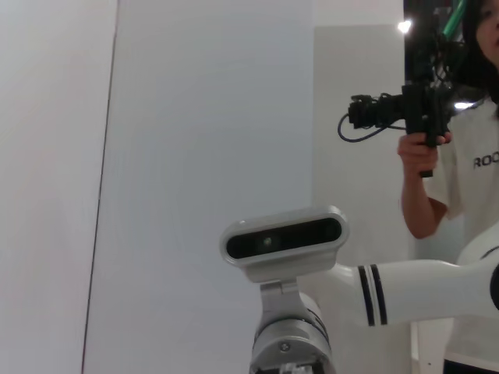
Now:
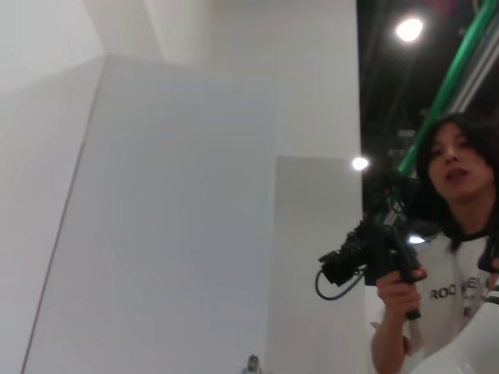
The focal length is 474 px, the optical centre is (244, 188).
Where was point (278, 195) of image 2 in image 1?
[316, 71]
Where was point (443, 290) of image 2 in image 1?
[486, 157]
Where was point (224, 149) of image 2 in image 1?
[259, 28]
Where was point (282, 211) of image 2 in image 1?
[321, 87]
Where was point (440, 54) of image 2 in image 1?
out of view
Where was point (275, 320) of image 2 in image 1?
[316, 195]
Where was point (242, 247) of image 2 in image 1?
[283, 129]
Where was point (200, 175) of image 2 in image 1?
[236, 58]
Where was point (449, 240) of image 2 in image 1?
[495, 106]
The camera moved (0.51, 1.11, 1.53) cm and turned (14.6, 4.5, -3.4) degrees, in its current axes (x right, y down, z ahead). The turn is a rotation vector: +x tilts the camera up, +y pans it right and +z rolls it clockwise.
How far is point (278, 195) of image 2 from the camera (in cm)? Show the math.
In image 1: (316, 71)
Lens distortion: small
With the camera's turn undone = (316, 71) rotated by (-14.6, -4.5, 3.4) degrees = (280, 198)
Parallax in y = 198 - 195 = 3 px, too small to triangulate
Depth by eye ≈ 200.9 cm
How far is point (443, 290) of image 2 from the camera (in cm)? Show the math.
In image 1: (486, 157)
Lens distortion: small
With the camera's turn undone = (486, 157) rotated by (-14.6, -4.5, 3.4) degrees = (443, 291)
Parallax in y = 291 - 290 = 1 px, too small to triangulate
Depth by eye ≈ 101.9 cm
